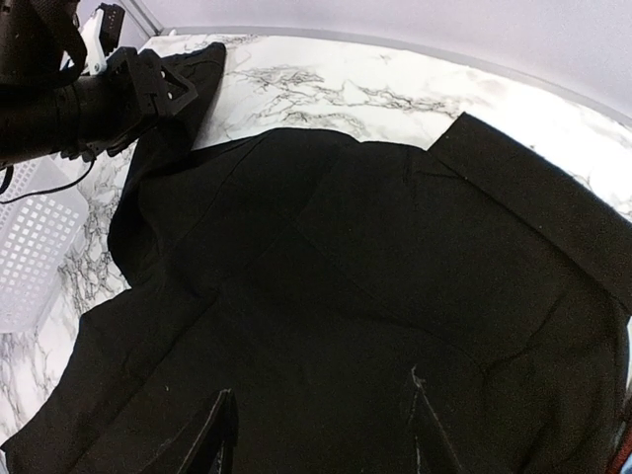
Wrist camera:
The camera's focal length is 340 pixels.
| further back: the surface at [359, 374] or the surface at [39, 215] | surface at [39, 215] |
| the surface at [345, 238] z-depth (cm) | 23.3 |
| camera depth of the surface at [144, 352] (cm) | 24.6 |
